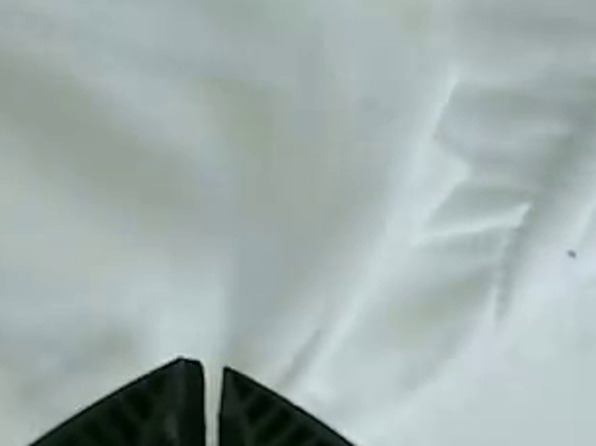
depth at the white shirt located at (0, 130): 14.5 cm
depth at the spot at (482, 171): 14.4 cm
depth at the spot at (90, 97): 14.5 cm
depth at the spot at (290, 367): 15.3 cm
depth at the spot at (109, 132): 14.7 cm
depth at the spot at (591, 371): 16.7 cm
